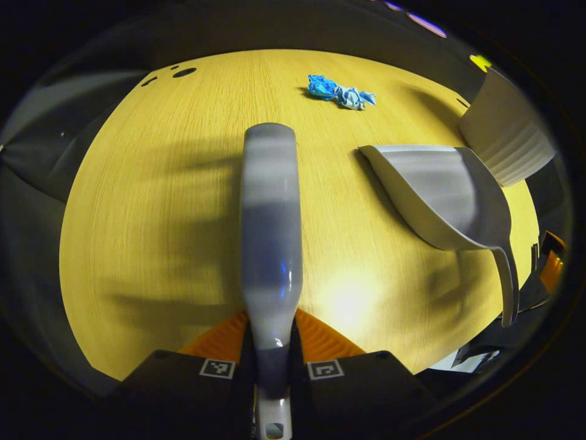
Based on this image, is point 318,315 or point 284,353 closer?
point 284,353

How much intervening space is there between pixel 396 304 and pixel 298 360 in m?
0.118

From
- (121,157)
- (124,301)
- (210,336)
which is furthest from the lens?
(121,157)

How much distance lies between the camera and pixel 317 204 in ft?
0.553

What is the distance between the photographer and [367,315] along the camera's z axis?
0.140 meters

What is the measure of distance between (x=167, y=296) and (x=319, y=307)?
0.124 m

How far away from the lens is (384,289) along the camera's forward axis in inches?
5.86

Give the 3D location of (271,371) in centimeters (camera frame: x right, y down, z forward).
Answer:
(-0.9, 9.2, 7.6)

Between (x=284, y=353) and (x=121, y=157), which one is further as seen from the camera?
(x=121, y=157)

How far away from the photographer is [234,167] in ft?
0.564

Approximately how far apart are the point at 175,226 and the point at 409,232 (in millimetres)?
216

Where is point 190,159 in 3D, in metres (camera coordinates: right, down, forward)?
(-0.101, -0.070, 0.170)

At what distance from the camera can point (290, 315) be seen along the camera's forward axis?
101 mm

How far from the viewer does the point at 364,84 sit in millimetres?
253

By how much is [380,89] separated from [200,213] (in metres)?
0.366

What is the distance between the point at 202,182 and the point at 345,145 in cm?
15.3

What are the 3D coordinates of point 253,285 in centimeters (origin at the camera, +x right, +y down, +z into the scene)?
(-2.1, 4.0, 9.9)

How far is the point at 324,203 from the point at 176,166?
0.150m

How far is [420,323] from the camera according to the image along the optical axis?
139mm

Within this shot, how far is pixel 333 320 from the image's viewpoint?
5.39 inches

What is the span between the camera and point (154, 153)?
0.170 meters

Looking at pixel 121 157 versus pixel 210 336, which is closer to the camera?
pixel 210 336

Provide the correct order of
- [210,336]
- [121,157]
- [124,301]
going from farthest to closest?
[121,157] → [124,301] → [210,336]
